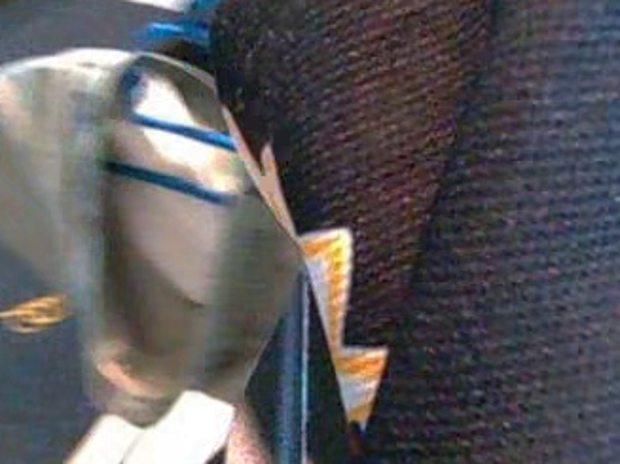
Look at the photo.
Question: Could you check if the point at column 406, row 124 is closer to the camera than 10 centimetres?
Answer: Yes.

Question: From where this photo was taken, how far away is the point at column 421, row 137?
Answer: ~7 centimetres.

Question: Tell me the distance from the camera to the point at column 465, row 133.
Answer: ~6 centimetres.

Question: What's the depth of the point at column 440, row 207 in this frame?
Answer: ~6 centimetres.

